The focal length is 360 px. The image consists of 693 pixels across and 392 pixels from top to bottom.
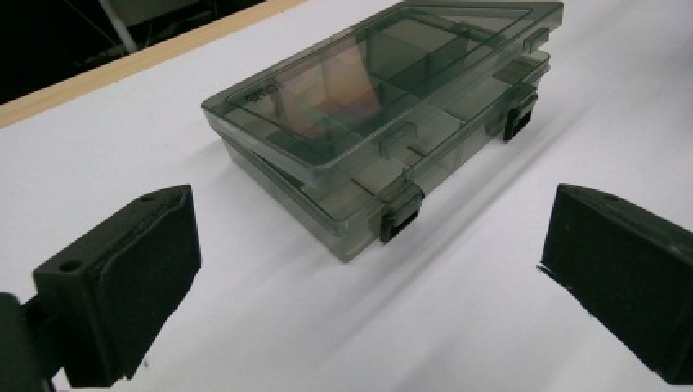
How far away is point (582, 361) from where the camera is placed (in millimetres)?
155

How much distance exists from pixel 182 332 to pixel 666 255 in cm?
19.1

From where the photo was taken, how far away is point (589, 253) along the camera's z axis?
0.079 metres

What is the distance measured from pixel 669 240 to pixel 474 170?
17.1cm

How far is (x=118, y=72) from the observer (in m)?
0.404

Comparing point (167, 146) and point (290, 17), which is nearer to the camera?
point (167, 146)

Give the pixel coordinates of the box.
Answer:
[384,105]

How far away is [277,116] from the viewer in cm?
22.8

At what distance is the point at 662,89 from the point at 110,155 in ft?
1.407

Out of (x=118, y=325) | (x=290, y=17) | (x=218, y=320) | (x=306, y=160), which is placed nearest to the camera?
(x=118, y=325)

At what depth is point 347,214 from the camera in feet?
0.565

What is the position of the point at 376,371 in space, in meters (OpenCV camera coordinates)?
(0.014, 0.079, 0.160)

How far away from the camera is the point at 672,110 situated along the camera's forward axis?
25.2 centimetres

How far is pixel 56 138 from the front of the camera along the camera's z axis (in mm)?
298

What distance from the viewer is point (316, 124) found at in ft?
0.705

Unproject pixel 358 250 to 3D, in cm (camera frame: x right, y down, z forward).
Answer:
(0.7, 3.0, 19.7)

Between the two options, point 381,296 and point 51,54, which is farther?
point 51,54

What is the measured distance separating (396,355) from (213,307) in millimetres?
97
